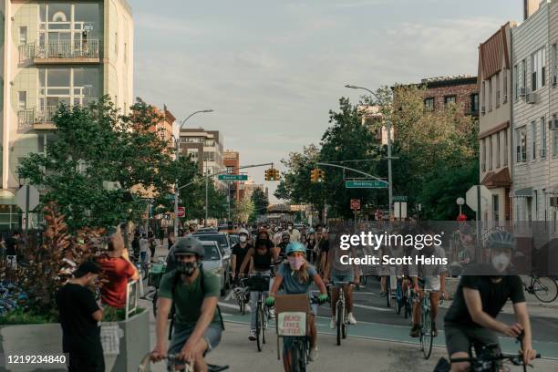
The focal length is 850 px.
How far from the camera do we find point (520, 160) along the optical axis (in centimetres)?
4200

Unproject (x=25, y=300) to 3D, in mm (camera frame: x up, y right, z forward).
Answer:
(-1335, -2952, 9945)

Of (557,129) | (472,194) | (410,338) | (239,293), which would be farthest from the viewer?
(557,129)

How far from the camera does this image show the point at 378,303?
72.5 ft

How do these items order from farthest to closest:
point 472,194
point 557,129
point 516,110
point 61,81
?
1. point 61,81
2. point 516,110
3. point 557,129
4. point 472,194

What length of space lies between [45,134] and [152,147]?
10.8 metres

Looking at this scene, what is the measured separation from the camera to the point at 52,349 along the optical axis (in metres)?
9.25

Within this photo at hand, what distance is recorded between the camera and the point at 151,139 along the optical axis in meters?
47.0

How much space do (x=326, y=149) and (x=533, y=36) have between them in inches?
1123

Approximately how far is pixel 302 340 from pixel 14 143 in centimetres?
4913

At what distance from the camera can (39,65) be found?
182 ft

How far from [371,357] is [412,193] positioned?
55.1 metres

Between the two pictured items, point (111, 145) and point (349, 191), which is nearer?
point (111, 145)

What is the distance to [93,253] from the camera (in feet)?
35.1

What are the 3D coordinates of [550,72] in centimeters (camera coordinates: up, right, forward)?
(491, 1174, 3691)

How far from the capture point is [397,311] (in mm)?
19125

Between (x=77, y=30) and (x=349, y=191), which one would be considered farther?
(x=349, y=191)

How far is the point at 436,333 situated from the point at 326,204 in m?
57.2

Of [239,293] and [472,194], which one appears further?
[472,194]

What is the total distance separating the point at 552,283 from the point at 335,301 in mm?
11052

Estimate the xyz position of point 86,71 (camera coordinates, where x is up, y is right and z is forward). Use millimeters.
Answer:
(7493, -12627, 55812)

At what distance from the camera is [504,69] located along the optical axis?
44.5 metres

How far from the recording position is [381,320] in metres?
17.8
